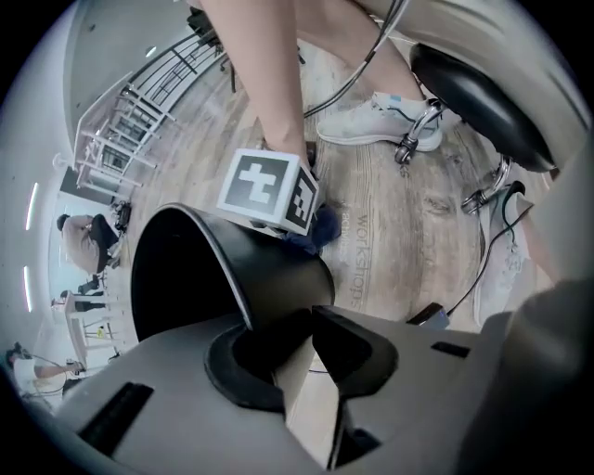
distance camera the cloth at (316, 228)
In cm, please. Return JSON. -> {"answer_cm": 26.2}
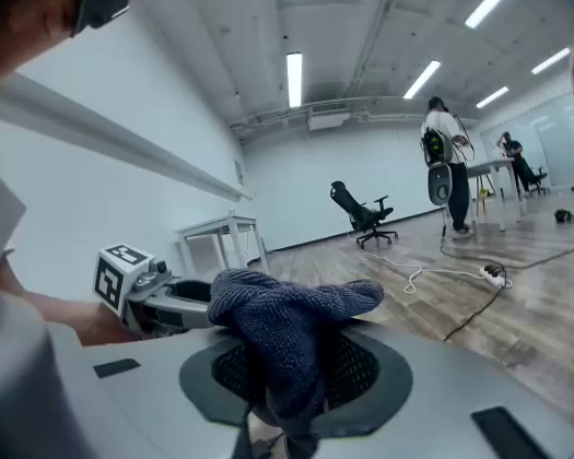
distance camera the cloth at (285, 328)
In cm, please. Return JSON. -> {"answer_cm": 7.3}
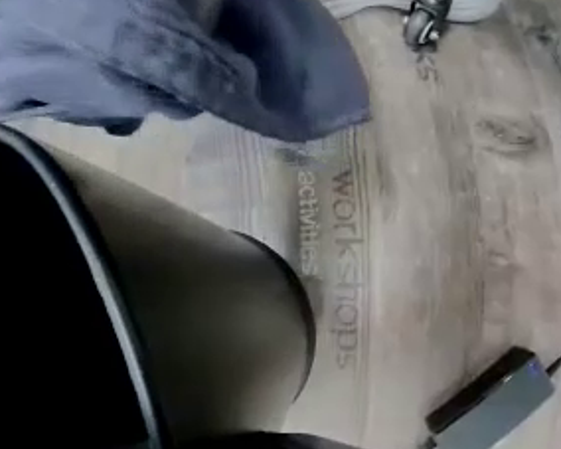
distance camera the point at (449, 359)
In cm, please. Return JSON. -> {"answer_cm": 24.9}
